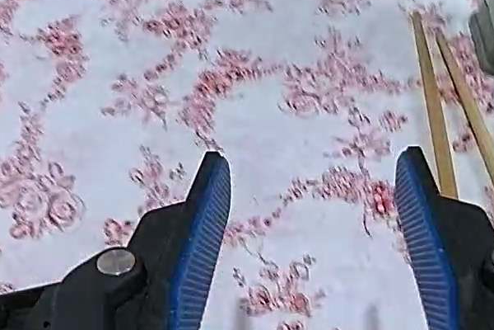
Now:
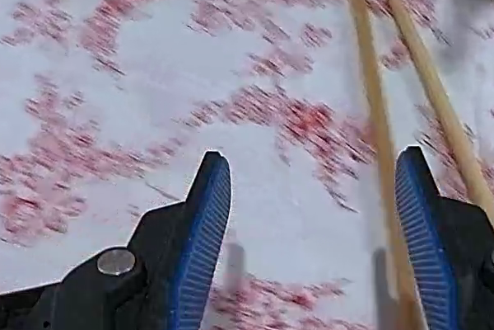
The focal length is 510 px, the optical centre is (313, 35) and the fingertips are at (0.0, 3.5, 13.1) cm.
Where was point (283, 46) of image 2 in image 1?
[365, 130]
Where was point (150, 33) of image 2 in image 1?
[245, 113]
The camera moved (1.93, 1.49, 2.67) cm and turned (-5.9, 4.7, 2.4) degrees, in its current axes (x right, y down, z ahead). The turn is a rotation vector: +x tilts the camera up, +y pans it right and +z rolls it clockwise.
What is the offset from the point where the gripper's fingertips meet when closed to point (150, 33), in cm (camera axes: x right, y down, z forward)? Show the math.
Match in image 1: (245, 113)
Lens distortion: too large to triangulate
Depth by eye ≈ 21.2 cm
Right of the camera ≈ -7.1 cm
Down from the camera ≈ -0.1 cm
From the fingertips = (right, down, depth) - fingertips = (-7.1, -0.1, 21.2) - (0.0, 3.5, 13.1) = (-7.1, -3.6, 8.1) cm
Between the fingers? no
